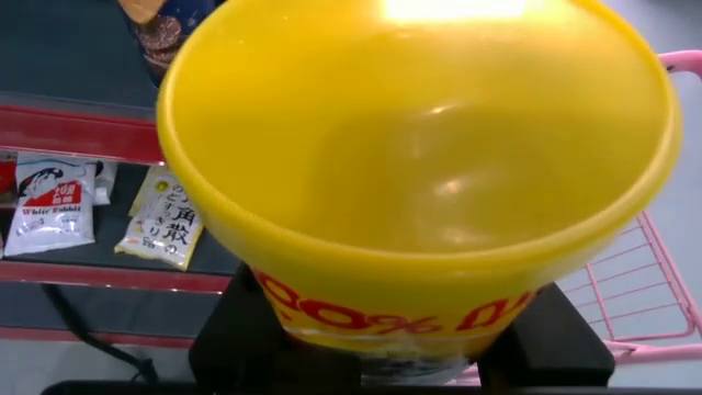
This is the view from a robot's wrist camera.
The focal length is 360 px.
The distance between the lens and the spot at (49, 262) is 62.5 centimeters.
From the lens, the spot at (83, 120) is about 28.8 centimeters away.
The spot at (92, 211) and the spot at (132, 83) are 47.5 centimeters apart.
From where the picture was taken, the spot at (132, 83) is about 30.1 centimeters away.
